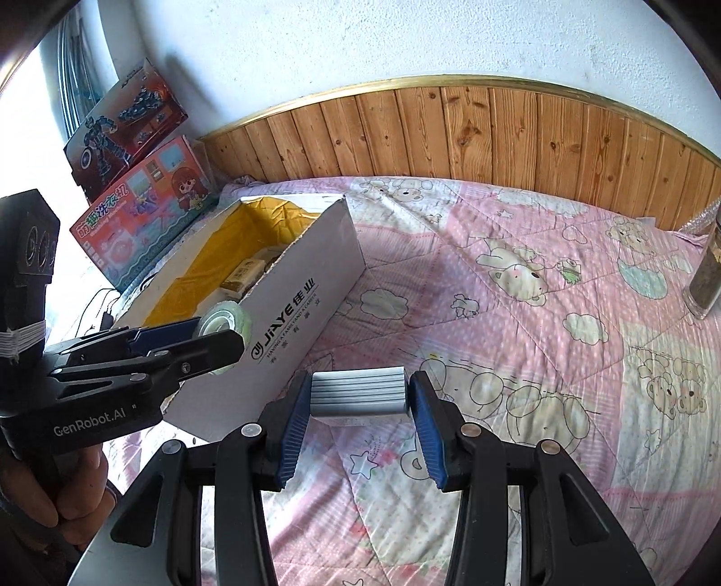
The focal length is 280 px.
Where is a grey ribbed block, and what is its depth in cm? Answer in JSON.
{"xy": [359, 390], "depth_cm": 11.5}
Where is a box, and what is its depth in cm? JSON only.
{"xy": [311, 270], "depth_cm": 28.9}
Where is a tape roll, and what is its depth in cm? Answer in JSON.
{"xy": [223, 321], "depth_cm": 16.0}
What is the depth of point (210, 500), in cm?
21.5
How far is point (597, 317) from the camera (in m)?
0.25
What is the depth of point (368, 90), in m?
0.44
